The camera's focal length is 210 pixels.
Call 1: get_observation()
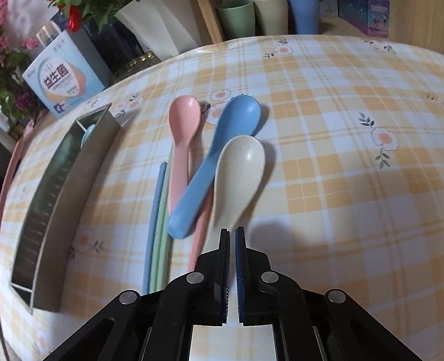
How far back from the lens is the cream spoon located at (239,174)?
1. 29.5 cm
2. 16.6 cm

2

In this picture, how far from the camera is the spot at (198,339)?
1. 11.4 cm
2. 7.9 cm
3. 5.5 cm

1

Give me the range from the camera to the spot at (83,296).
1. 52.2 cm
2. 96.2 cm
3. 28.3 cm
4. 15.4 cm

4

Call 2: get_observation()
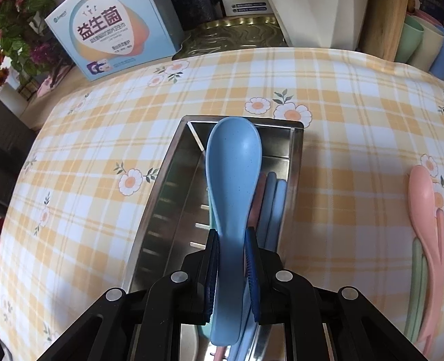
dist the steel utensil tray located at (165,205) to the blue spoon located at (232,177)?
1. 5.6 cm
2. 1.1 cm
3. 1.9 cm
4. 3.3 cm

1

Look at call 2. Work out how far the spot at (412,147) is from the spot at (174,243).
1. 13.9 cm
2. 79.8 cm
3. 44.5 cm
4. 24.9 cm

4

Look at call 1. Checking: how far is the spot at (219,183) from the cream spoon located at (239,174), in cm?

1.8 cm

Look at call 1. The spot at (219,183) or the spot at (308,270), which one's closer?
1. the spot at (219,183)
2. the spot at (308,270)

2

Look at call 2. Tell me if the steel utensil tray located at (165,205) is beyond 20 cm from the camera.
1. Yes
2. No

2

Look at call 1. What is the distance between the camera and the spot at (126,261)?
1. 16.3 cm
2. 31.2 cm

1

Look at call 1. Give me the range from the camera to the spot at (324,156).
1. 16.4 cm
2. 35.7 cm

1

